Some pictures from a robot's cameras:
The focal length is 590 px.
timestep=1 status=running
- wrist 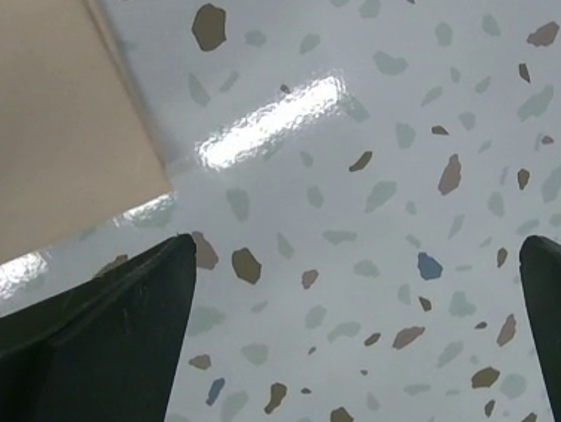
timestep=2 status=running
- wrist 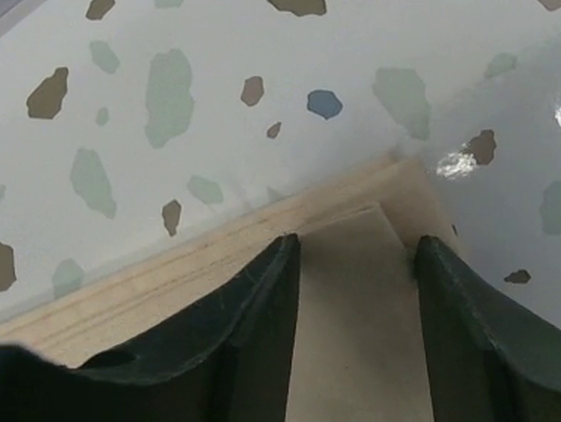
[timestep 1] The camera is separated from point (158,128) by 25.5 centimetres.
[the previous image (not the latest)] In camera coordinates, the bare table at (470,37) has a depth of 28.0 centimetres.
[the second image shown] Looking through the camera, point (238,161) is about 16.7 centimetres away.
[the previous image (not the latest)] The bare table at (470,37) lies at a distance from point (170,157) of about 15.6 centimetres.
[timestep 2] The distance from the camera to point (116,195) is 18.2 centimetres.
